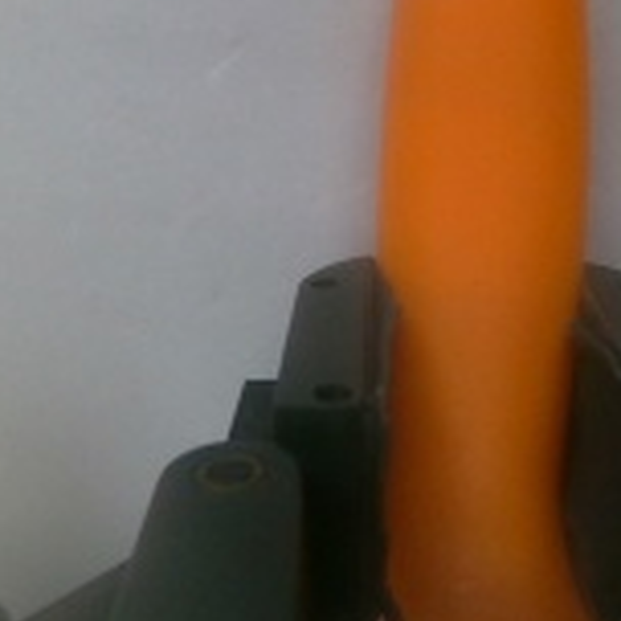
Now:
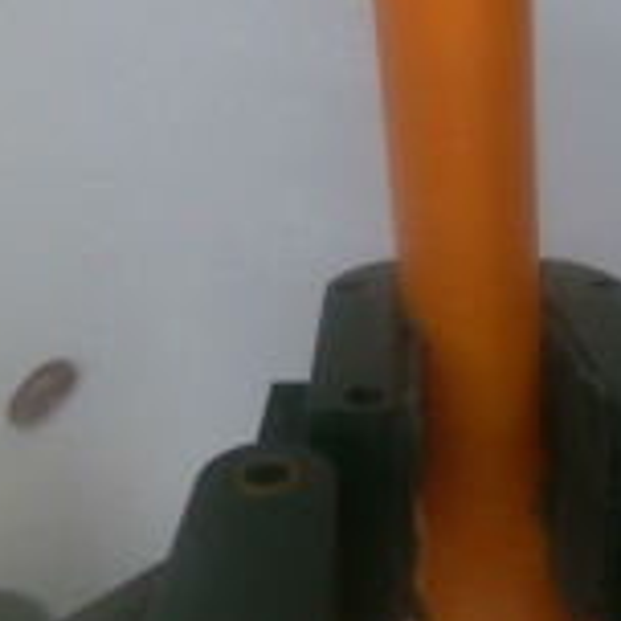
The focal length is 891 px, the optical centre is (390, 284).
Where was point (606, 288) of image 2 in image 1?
on the gripper
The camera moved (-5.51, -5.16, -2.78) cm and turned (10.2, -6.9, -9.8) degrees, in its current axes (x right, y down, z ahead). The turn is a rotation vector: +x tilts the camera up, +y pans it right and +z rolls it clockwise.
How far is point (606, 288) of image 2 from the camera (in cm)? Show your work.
Match in image 1: it moves with the camera, so can't triangulate
Depth ≈ 9.9 cm
